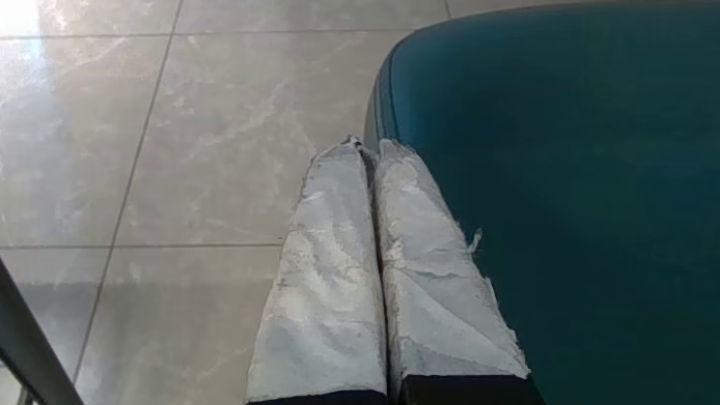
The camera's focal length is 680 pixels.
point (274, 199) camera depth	110 centimeters
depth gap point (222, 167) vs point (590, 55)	81 centimeters
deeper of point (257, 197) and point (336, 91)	Point (336, 91)
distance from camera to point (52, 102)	127 centimeters
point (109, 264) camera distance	99 centimeters
